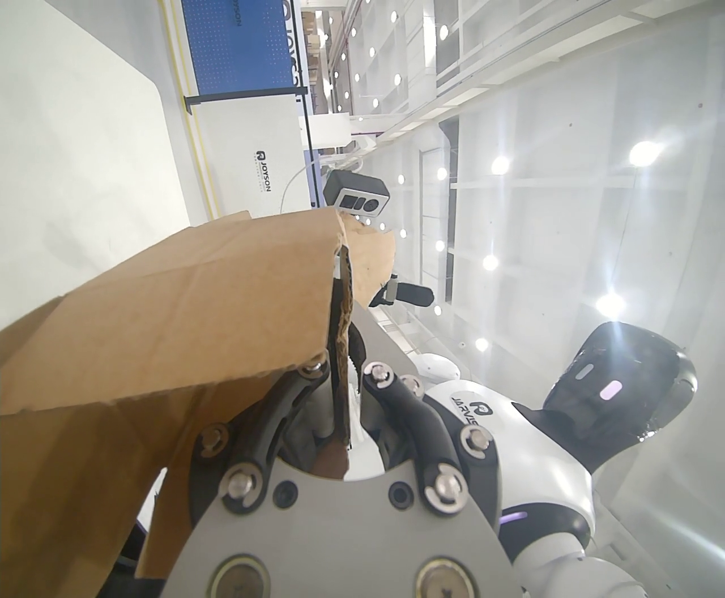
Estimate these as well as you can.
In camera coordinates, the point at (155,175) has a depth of 0.52m.
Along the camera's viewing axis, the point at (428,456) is 0.06m out.
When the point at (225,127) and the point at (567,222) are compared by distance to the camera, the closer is the point at (225,127).
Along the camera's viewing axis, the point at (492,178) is 4.55m out.
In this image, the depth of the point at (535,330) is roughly 4.33m.
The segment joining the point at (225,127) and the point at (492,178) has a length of 4.21m.
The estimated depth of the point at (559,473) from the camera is 0.36m.
